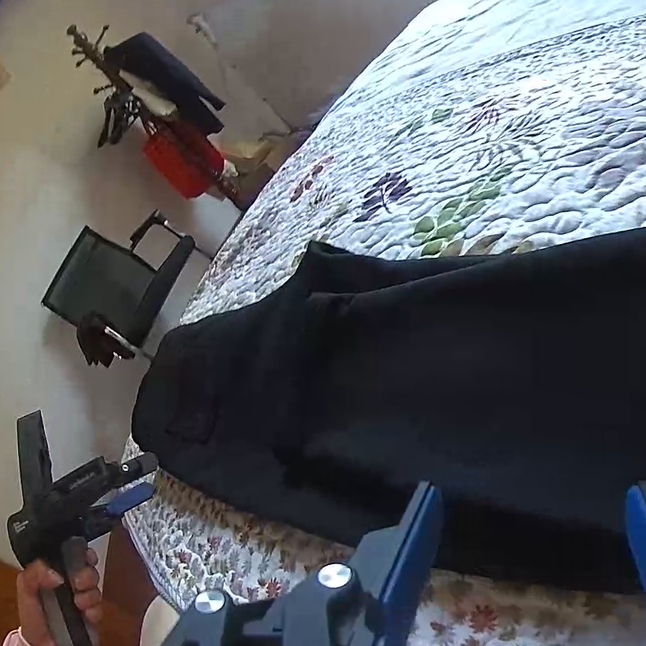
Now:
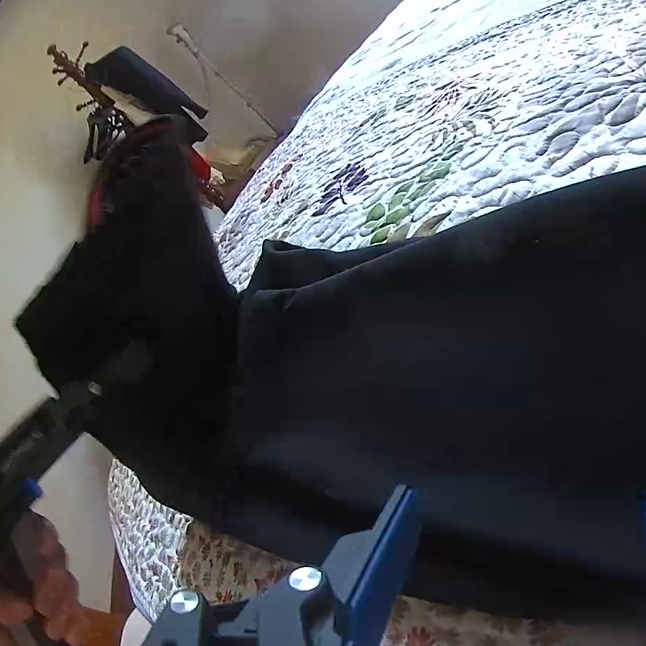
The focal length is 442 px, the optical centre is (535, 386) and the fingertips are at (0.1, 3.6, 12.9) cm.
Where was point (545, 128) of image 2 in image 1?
[593, 162]
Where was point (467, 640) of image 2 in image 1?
[528, 614]
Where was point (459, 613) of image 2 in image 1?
[521, 590]
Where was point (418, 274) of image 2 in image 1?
[469, 293]
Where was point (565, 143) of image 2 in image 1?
[612, 179]
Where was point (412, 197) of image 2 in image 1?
[462, 214]
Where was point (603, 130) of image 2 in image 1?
out of view
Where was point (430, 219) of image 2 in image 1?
[484, 238]
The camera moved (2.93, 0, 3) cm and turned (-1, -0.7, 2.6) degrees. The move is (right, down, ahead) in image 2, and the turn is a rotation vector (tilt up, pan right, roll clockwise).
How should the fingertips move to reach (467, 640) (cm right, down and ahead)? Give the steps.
Match in image 1: (528, 614)
Lens distortion: too large to triangulate
Estimated depth ≈ 14.3 cm
Right of the camera ≈ -2.5 cm
Down from the camera ≈ 9.4 cm
Offset = (right, down, depth) - fingertips = (-2.5, 9.4, 14.3) - (0.1, 3.6, 12.9) = (-2.6, 5.8, 1.4) cm
Would closing now pinch that exact spot? no
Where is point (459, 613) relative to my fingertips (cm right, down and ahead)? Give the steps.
Match in image 1: (521, 590)
Lens distortion: too large to triangulate
Estimated depth ≈ 15.0 cm
Right of the camera ≈ -2.9 cm
Down from the camera ≈ 8.6 cm
Offset = (right, down, depth) - fingertips = (-2.9, 8.6, 15.0) - (0.1, 3.6, 12.9) = (-3.0, 5.0, 2.1) cm
Would closing now pinch that exact spot? no
